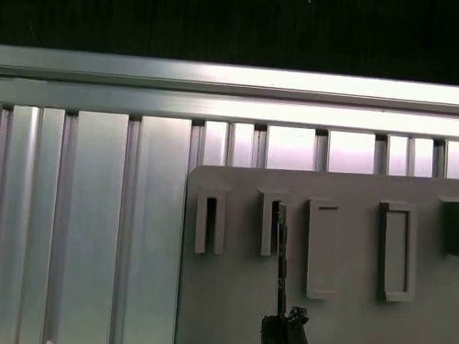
How wide must the gripper open to fit around the grey holder block seen at 398,248?
=> Approximately 21mm.
Give the true size of the grey holder block seen at 398,248 along its longest axis.
=> Approximately 58mm.
How far from the camera would you say the grey holder block seen at 398,248 is?
=> Approximately 217mm.
